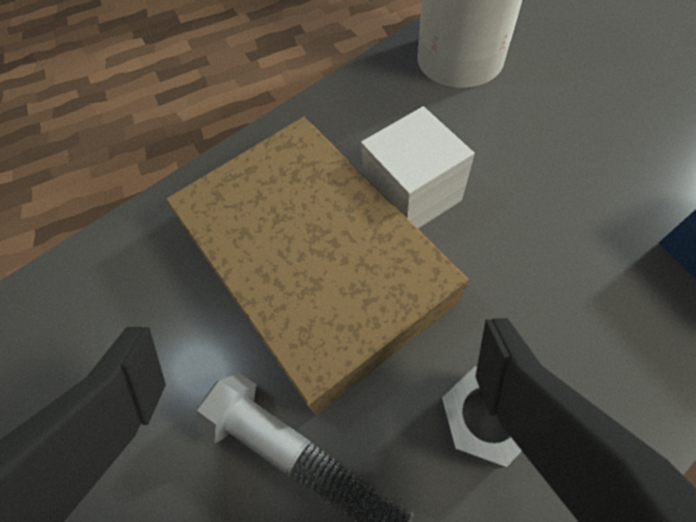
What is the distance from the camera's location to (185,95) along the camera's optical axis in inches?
9.00

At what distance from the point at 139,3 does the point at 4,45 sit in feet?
0.262

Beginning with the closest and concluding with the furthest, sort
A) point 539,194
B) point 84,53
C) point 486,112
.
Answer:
point 539,194 → point 486,112 → point 84,53

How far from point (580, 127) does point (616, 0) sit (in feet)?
0.317

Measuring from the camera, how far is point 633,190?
0.603 feet

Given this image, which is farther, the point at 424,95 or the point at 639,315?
the point at 424,95

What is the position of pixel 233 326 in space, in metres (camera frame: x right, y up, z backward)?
(-0.043, -0.025, -0.168)

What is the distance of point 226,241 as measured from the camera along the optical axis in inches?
6.36

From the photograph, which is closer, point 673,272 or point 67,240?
point 673,272

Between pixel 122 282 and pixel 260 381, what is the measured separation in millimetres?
73

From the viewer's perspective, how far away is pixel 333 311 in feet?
0.480

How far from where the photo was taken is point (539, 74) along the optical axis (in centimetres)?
21.8

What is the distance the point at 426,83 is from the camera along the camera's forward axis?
8.68 inches

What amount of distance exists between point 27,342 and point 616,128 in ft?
0.856

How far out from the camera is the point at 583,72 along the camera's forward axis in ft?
0.710

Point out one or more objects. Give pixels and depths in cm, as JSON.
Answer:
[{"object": "bolt", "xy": [288, 450], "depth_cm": 13.3}, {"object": "box", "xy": [317, 259], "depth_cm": 15.6}, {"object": "cube", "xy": [418, 165], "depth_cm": 16.0}, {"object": "nut", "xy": [460, 434], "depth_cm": 13.3}]

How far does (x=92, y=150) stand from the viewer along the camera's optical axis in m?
0.215

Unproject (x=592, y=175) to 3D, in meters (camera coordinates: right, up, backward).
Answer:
(0.103, 0.036, -0.189)
